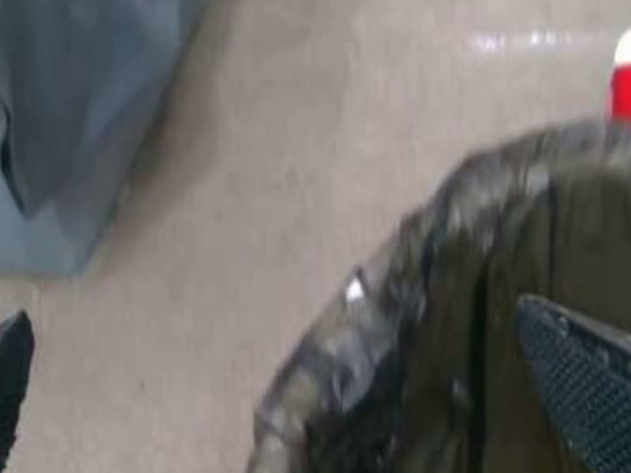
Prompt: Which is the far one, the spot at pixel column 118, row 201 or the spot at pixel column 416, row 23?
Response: spot at pixel column 416, row 23

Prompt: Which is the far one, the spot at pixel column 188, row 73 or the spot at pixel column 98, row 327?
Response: spot at pixel column 188, row 73

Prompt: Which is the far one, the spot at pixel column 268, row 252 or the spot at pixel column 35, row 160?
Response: spot at pixel column 268, row 252

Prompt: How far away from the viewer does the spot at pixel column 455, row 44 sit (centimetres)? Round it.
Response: 79

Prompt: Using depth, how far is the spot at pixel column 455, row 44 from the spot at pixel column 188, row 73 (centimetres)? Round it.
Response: 36

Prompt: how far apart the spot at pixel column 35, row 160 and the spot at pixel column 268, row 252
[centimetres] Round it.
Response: 23

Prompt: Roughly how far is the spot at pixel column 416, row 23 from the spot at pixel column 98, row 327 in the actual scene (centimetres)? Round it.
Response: 55

